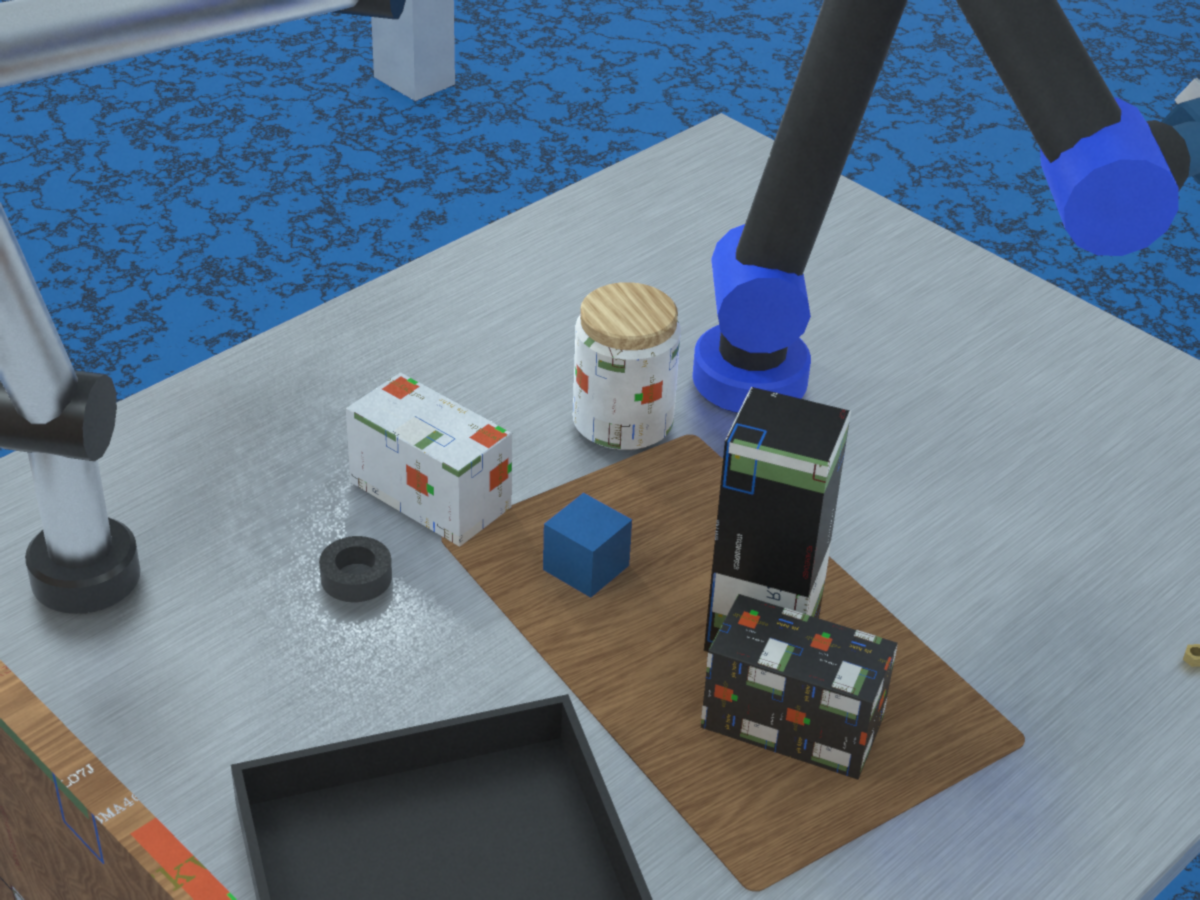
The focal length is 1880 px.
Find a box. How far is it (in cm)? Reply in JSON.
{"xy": [797, 685], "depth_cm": 131.3}
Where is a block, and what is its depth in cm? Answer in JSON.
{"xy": [587, 544], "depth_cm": 145.6}
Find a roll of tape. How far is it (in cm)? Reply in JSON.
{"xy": [359, 582], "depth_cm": 146.1}
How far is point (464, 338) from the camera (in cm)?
174.4
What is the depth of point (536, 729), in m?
1.352
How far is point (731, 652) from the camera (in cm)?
132.6
